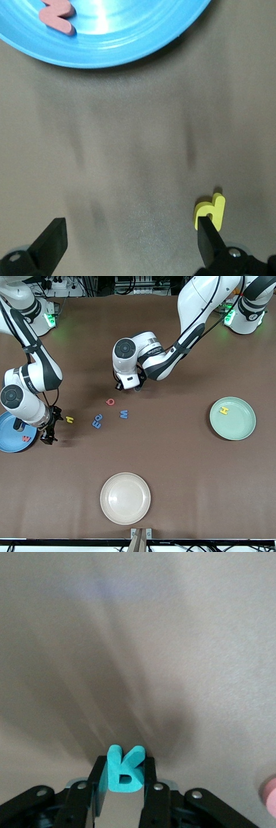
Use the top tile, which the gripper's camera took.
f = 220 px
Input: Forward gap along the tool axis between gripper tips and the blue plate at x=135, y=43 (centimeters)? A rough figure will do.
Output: 1 cm
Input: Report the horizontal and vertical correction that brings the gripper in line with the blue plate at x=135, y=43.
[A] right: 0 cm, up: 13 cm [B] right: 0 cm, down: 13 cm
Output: [A] right: 0 cm, up: 13 cm
